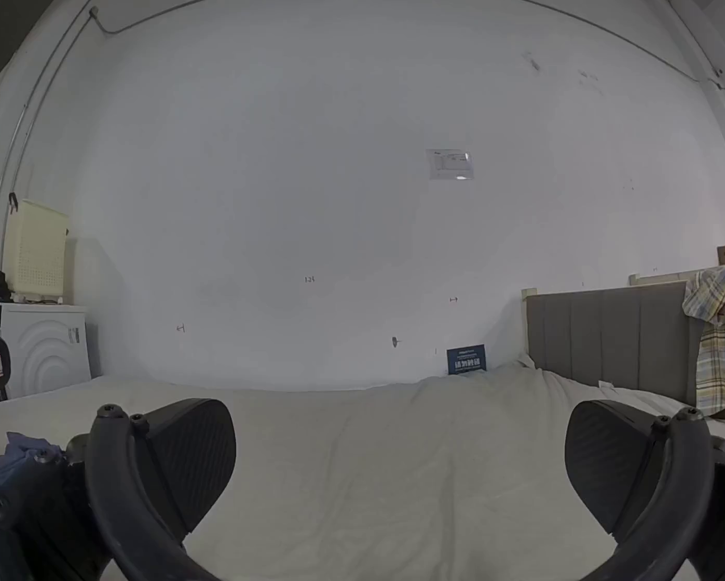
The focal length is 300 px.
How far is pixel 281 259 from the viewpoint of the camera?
124.4cm

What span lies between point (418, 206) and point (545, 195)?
27.54 inches

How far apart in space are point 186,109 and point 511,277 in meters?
1.965

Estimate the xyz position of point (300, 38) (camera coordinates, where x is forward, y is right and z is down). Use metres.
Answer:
(1.304, -0.427, -1.464)

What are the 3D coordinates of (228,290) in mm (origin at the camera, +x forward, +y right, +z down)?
(1237, -595, 12)

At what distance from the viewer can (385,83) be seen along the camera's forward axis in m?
1.284

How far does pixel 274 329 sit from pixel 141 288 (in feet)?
2.474

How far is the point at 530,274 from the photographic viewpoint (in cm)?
124.0

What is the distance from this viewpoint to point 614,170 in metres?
1.267

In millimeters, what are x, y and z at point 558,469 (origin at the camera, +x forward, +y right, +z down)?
(393, 336, 338)

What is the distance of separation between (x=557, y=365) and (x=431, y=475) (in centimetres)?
70.8

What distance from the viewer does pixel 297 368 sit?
3.996 ft

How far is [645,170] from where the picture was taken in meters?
1.265

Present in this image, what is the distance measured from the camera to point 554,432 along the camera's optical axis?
1.699 feet

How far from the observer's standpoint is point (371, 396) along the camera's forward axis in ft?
3.412

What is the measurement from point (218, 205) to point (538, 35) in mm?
2394

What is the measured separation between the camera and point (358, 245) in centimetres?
124.8

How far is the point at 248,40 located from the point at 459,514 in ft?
7.467
